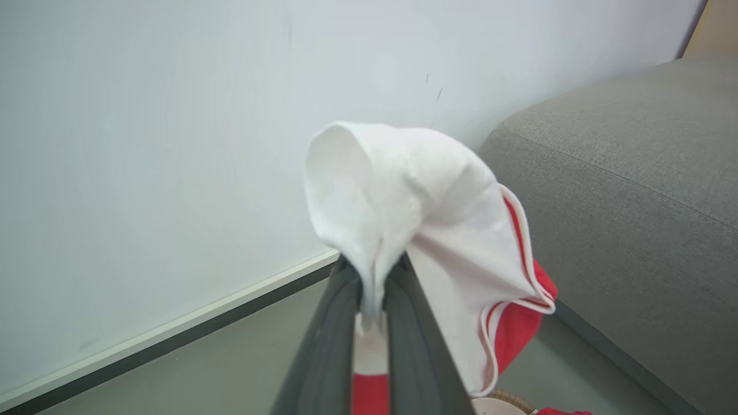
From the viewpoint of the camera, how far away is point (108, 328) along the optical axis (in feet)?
1.430

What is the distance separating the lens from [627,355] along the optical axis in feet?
1.257

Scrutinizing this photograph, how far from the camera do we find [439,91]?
53.4 cm

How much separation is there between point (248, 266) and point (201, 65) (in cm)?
33.4

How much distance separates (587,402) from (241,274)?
62.3cm

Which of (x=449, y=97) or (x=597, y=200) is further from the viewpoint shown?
(x=449, y=97)

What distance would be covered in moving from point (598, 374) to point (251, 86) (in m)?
0.702

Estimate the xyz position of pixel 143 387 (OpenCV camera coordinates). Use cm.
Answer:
(-39.8, 29.2, 46.3)

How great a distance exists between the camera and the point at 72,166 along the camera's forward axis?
313 mm

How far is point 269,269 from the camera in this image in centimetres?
54.9

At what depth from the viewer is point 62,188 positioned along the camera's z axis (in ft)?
1.039

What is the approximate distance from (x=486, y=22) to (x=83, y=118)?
62.8 centimetres

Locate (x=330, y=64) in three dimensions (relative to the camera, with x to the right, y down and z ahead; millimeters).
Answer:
(-62, -229, 406)

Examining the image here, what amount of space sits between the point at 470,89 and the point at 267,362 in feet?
2.156

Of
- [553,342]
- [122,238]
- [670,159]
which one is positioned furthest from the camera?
[553,342]

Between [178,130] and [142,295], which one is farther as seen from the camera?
[142,295]

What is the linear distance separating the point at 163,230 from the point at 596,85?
2.840ft

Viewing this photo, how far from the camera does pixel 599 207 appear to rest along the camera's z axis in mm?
364

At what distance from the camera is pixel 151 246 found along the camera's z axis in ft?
1.338

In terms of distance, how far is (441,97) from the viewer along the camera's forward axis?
54.4 cm

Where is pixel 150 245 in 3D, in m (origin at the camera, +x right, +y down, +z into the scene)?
(-0.331, 0.037, 0.406)

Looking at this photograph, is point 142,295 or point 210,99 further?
point 142,295

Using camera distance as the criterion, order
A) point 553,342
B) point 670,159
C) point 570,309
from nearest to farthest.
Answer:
point 670,159 < point 570,309 < point 553,342
